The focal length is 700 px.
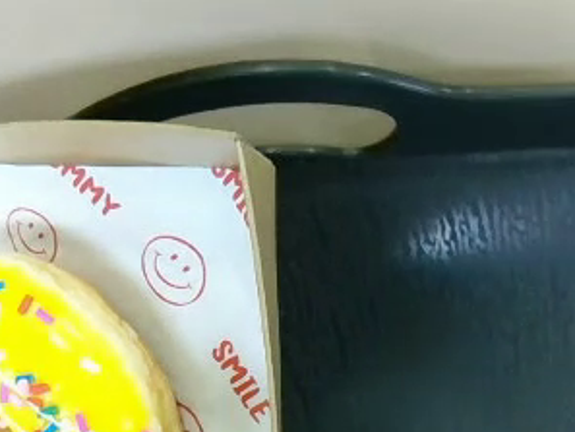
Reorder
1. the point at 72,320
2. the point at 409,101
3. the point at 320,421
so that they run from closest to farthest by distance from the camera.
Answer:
the point at 72,320 → the point at 409,101 → the point at 320,421

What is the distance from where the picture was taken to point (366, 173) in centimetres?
20.8

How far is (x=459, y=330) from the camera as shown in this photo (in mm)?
216

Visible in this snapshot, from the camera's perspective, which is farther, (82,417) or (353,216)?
(353,216)

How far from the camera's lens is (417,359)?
0.218m

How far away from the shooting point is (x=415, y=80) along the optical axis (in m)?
0.178

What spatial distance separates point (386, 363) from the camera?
0.219 meters

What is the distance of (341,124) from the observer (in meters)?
0.202

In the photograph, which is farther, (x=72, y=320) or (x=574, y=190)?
(x=574, y=190)

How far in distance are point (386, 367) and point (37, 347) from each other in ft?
0.382

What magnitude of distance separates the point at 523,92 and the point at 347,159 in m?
0.056

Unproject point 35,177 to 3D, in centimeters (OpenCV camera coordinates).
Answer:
(-5.7, -1.0, 15.2)

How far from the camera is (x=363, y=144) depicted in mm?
205

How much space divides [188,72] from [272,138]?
0.040 metres

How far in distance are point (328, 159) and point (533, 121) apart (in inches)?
2.39

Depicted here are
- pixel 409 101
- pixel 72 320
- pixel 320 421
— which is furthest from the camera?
pixel 320 421

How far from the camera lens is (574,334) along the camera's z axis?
21.3 centimetres

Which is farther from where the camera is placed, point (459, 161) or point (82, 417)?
point (459, 161)

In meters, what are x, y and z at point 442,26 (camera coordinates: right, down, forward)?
(0.045, -0.057, 0.200)

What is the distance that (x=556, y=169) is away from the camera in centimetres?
20.4

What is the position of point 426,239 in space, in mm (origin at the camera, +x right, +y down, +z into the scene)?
(42, 7, 211)

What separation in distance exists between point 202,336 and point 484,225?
10.1 cm

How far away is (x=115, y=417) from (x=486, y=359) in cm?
12.6
